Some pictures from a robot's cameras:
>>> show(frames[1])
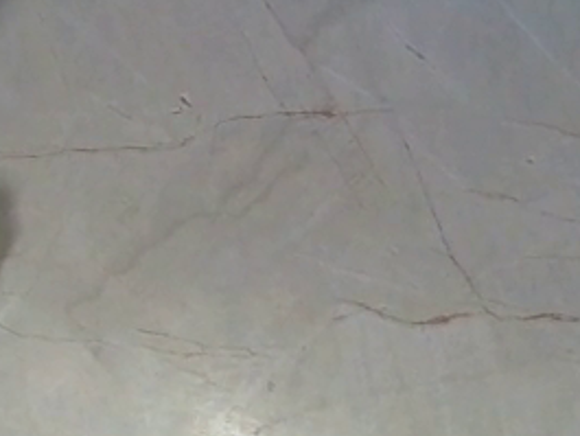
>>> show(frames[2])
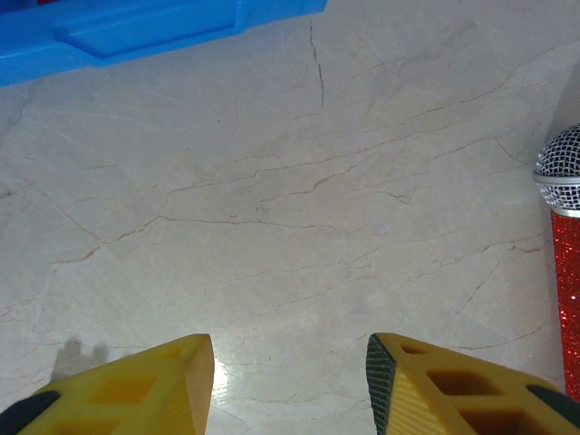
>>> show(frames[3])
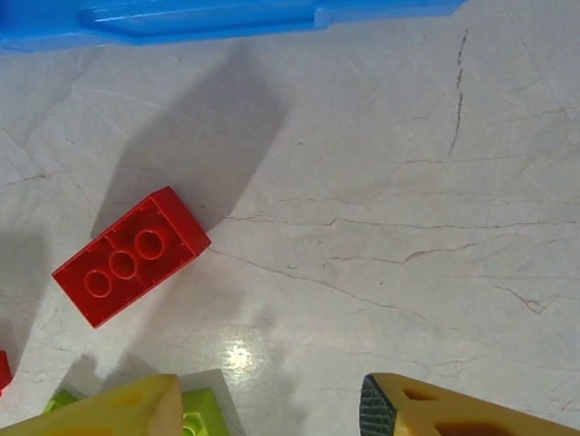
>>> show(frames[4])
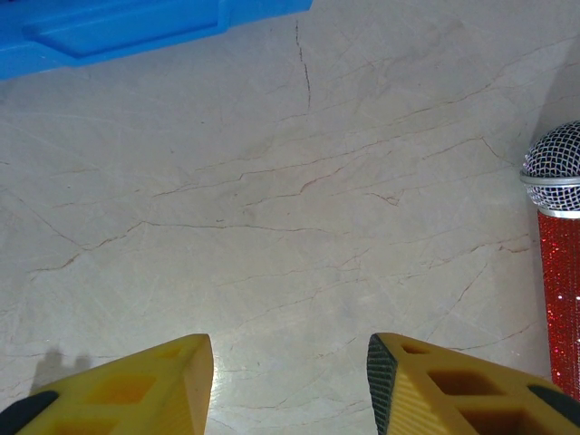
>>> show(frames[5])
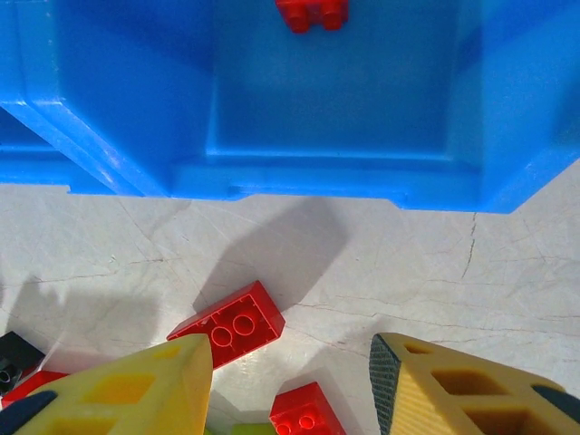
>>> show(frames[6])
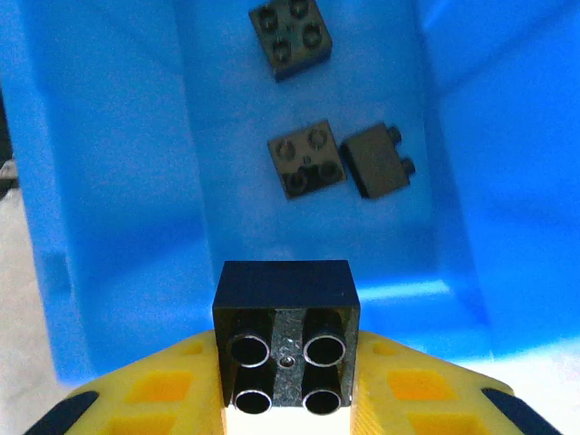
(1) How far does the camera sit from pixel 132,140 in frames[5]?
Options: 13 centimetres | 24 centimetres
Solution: 13 centimetres
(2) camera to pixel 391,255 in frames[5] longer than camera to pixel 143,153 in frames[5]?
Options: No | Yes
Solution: Yes
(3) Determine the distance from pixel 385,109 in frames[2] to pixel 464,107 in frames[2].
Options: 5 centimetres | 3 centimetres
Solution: 5 centimetres
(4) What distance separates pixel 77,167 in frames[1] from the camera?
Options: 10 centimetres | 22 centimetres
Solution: 22 centimetres
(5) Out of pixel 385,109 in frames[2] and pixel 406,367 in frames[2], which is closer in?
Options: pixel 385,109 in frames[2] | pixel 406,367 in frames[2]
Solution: pixel 406,367 in frames[2]
